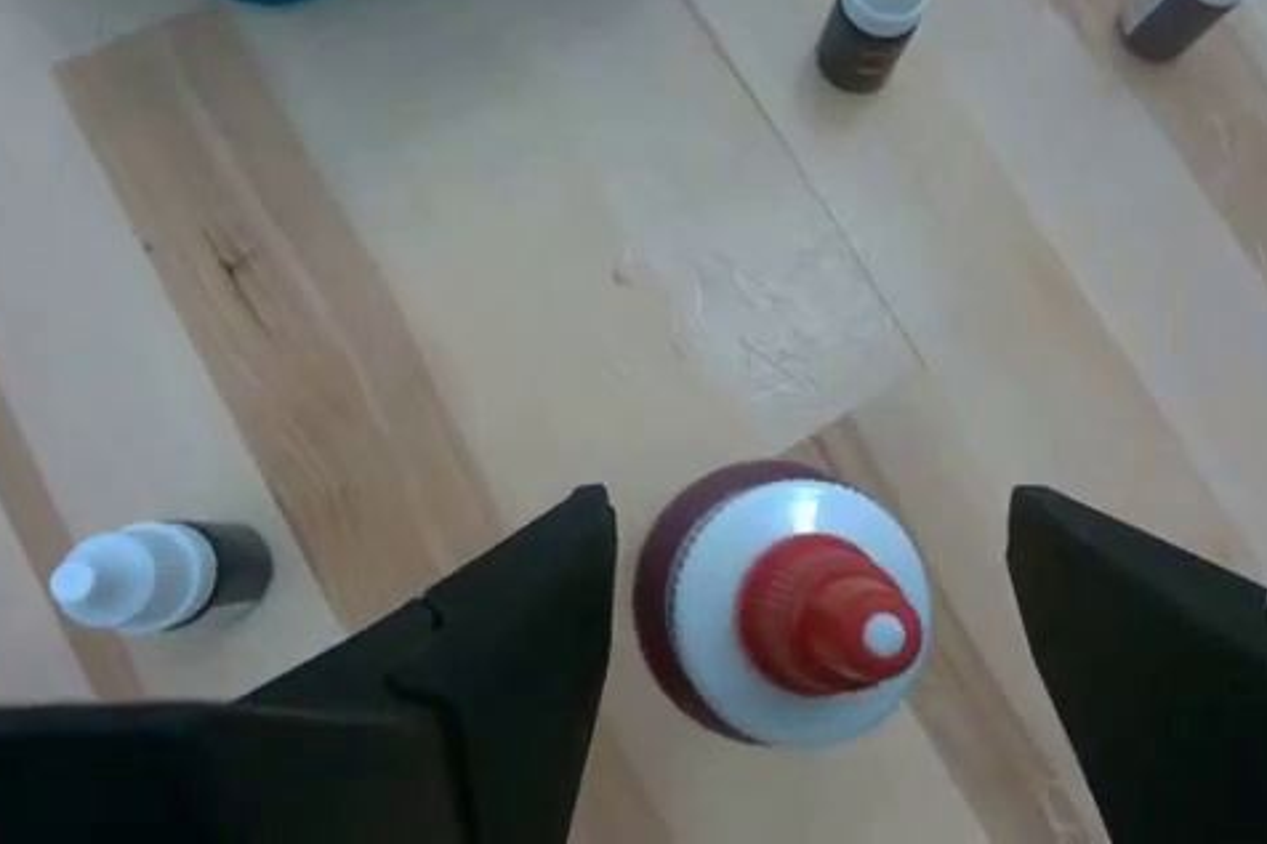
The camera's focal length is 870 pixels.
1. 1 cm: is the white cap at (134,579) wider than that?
Yes
